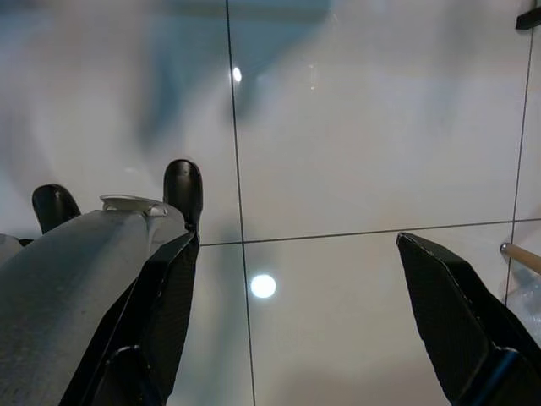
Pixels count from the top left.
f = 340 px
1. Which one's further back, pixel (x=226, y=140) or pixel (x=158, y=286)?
I'd go with pixel (x=226, y=140).
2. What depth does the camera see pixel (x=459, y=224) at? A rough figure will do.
Estimated at 691 millimetres.
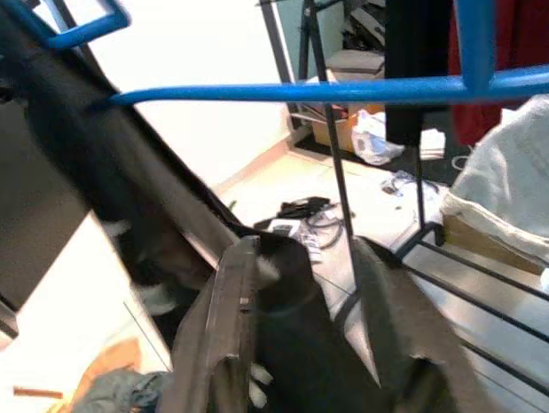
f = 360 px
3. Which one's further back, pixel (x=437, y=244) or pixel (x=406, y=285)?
I'd go with pixel (x=437, y=244).
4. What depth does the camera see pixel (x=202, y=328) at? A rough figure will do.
Estimated at 73 millimetres.
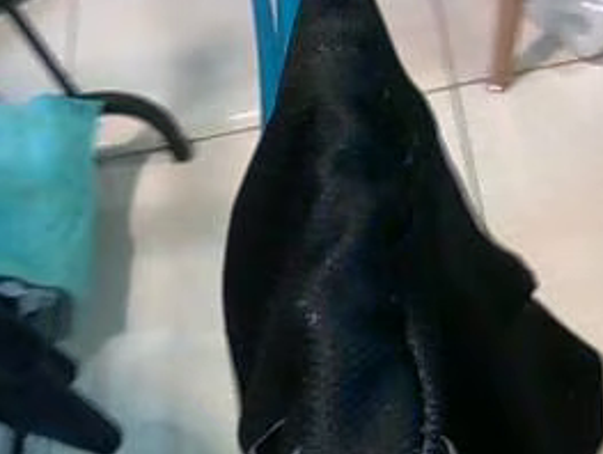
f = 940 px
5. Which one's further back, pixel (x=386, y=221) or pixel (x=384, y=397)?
I'd go with pixel (x=386, y=221).
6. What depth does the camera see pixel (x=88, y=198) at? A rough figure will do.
Estimated at 1124 millimetres.
